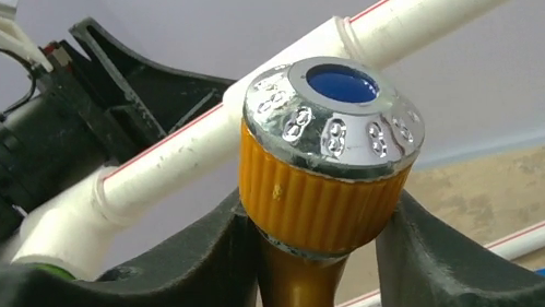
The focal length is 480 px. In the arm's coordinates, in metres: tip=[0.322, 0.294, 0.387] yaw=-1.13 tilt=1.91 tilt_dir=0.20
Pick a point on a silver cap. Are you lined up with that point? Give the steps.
Silver cap: at (330, 117)
Going straight down, the gripper lands: below the picture
Error right in the picture ~ 0.027 m
Error up in the picture ~ -0.041 m (measured parallel to the ground, though from here the point appears above the landing spot)
Picture right, in the arm's axes = (cos(yaw), sin(yaw)) = (cos(-1.13), sin(-1.13)) = (0.427, -0.904)
Picture up, in the arm's axes = (-sin(yaw), cos(yaw)) = (0.904, 0.427)
Move = error right * picture right + error up * picture up = 0.027 * (0.427, -0.904) + (-0.041) * (0.904, 0.427) = (-0.026, -0.042) m
New position = tip + move = (0.322, 0.294) + (-0.026, -0.042) = (0.296, 0.252) m
Distance to move = sqrt((-0.026)**2 + (-0.042)**2) = 0.049 m
Lined up (within 0.02 m)? 0.049 >= 0.02, so no
